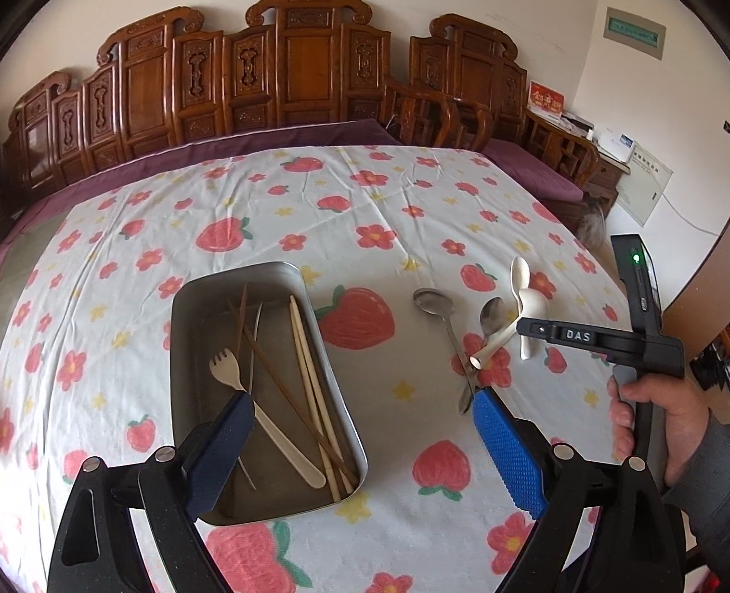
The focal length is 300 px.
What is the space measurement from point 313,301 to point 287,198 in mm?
220

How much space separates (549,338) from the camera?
22.7 cm

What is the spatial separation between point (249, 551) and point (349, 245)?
1.143 ft

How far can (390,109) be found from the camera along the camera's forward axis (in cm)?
107.1

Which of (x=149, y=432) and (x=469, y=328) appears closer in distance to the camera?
(x=149, y=432)

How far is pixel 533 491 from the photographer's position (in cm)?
6.0

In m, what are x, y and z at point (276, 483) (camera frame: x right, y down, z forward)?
(-0.067, 0.141, 0.185)

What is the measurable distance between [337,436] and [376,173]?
47.2 centimetres

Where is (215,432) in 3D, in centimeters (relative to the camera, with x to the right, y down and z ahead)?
(-4.8, 4.3, 7.8)

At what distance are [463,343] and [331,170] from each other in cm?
40.8

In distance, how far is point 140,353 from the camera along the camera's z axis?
9.42 inches

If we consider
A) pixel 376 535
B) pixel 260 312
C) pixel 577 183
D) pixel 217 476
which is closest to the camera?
pixel 217 476

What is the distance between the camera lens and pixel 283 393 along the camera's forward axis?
0.747 ft

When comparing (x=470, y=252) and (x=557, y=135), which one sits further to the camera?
(x=557, y=135)

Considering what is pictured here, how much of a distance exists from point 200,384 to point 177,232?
10.20 inches

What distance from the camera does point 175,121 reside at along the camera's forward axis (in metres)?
0.879

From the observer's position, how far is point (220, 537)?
5.75 inches

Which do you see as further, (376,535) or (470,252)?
(470,252)

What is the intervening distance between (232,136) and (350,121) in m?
0.503

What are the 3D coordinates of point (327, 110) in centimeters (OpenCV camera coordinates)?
(-15.8, -78.8, 107.1)

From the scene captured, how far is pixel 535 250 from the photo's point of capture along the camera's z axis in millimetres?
429

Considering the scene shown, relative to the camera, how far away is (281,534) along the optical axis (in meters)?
0.158

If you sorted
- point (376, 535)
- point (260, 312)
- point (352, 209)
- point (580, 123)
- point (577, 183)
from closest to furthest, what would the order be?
point (376, 535) < point (260, 312) < point (352, 209) < point (577, 183) < point (580, 123)
